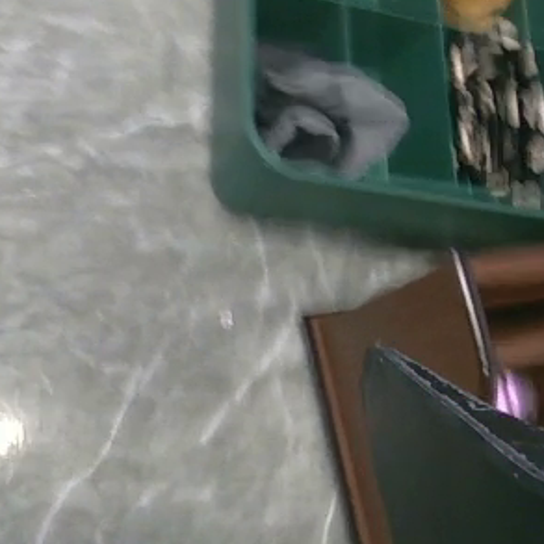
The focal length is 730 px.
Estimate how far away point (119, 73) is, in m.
0.42
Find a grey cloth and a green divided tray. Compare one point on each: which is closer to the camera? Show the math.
Grey cloth: pixel (322, 112), depth ≈ 36.0 cm
Green divided tray: pixel (375, 19), depth ≈ 40.7 cm
Comparison: 36.0 < 40.7
Closer: grey cloth
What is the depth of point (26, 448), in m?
0.35
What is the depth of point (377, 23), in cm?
41.0
